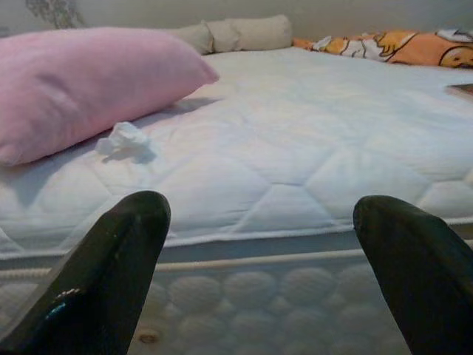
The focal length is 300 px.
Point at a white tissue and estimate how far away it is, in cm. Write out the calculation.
Location: (126, 136)
Opposite edges: (119, 122), (123, 149)
Size in the image = sqrt((123 - 119)**2 + (149 - 122)**2) = 27 px
Actual size ~ 3.7 cm
Depth = focal length * actual size / size in the image = 300 * 3.7 / 27 = 41.1 cm
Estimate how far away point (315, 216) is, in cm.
34.4
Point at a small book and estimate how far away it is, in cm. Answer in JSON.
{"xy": [460, 88], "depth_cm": 54.5}
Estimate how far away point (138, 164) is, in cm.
39.1
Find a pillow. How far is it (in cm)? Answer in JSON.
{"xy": [71, 83], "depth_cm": 39.1}
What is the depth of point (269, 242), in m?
0.347
